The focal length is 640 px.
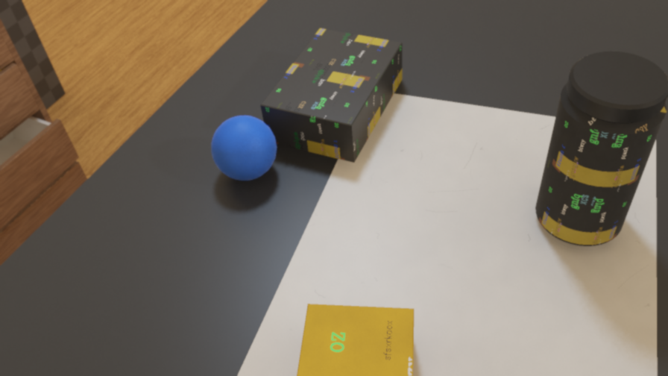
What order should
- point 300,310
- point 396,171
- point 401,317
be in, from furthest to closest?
1. point 396,171
2. point 300,310
3. point 401,317

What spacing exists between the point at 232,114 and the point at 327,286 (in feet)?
0.768

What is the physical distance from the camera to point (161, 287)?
502mm

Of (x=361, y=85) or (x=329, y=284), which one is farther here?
(x=361, y=85)

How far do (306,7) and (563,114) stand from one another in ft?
1.384

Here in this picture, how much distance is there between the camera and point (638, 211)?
0.518 meters

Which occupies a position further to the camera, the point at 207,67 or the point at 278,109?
the point at 207,67

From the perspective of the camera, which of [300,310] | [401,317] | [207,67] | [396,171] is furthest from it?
[207,67]

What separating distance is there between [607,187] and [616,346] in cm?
10.8

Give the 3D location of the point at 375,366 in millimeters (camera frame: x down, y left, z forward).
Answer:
(111, -26, 400)

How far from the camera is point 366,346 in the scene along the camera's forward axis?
1.344ft

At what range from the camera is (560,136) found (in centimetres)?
44.5

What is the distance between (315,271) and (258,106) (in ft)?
0.714

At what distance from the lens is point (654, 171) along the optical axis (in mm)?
547

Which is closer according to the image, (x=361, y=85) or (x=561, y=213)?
(x=561, y=213)

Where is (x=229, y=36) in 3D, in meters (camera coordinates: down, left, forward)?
(-0.541, 0.374, 2.299)

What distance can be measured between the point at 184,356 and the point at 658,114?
35.9cm

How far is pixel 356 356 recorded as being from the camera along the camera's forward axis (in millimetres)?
405

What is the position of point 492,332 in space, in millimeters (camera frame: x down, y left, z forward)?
(101, -111, 453)

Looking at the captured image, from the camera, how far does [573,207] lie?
0.467 metres

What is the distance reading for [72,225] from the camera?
554 mm

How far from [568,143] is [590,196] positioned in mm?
45

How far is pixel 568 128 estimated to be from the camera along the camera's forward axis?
43.2cm
